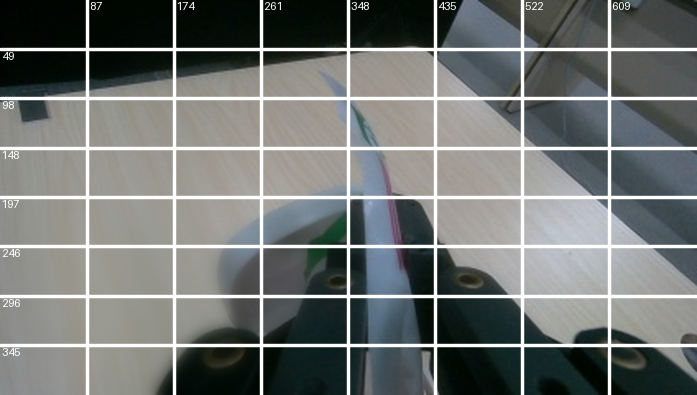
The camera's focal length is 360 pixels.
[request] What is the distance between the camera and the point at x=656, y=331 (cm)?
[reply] Roughly 34.9 cm.
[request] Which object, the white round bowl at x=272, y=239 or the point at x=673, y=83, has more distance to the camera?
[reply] The point at x=673, y=83.
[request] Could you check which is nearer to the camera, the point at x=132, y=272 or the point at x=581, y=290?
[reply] The point at x=132, y=272.
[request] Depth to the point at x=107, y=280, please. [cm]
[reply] Roughly 27.0 cm.
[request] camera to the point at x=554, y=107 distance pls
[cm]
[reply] Roughly 197.0 cm.
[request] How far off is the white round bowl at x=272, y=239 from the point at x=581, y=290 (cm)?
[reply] Roughly 36.6 cm.
